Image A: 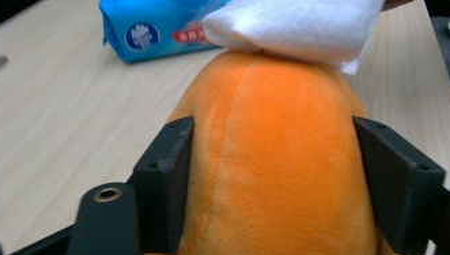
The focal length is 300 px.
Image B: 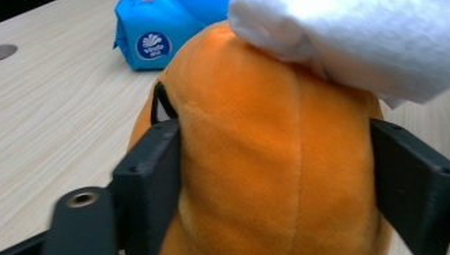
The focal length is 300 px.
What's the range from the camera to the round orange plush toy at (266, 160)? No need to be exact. 73 millimetres.
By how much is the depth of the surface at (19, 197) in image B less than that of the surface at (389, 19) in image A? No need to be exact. 107 millimetres.
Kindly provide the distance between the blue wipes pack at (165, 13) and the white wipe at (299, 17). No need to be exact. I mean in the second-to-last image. 222 millimetres.
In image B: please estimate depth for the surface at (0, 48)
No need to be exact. 386 millimetres.
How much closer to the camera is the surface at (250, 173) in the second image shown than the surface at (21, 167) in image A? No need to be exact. 179 millimetres.
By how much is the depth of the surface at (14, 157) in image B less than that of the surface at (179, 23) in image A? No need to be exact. 60 millimetres.
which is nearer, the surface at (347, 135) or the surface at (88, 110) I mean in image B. The surface at (347, 135).
